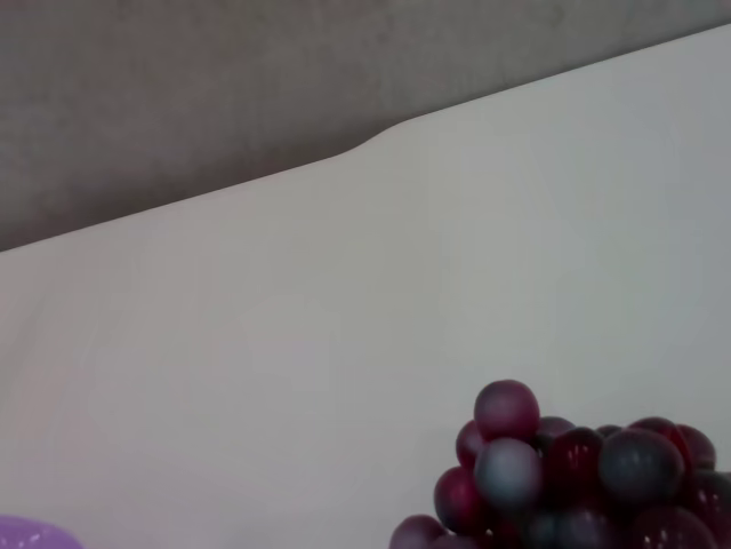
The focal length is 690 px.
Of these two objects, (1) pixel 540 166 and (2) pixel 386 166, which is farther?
(2) pixel 386 166

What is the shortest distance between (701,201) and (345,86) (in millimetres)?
270

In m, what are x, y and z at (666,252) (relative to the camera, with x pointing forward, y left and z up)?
(0.325, -0.137, 0.011)

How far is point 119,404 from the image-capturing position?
1.194 feet

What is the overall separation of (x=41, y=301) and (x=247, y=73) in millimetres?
216

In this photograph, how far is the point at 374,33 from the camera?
19.25 inches

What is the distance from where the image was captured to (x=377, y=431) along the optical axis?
0.294 meters

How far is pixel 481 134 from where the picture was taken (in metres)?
0.466

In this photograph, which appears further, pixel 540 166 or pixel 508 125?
pixel 508 125

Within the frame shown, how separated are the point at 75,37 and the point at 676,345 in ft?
1.456

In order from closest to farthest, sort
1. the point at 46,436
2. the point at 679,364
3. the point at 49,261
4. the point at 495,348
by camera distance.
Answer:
the point at 679,364 < the point at 495,348 < the point at 46,436 < the point at 49,261

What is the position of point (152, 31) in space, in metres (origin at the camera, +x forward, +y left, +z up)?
(0.493, 0.156, 0.173)

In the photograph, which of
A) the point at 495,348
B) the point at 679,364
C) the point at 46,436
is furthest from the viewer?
the point at 46,436

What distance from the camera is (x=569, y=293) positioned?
324 mm

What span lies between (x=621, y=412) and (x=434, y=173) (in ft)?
0.741

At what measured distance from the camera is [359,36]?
490mm

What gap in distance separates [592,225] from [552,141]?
9.4 cm

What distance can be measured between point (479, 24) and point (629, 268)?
23.7cm

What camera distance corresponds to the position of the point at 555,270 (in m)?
0.339

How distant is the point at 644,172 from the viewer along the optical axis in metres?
0.378

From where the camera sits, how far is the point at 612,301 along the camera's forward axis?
1.021ft

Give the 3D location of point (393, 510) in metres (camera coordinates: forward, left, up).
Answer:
(0.261, -0.008, -0.088)

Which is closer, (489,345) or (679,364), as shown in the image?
(679,364)
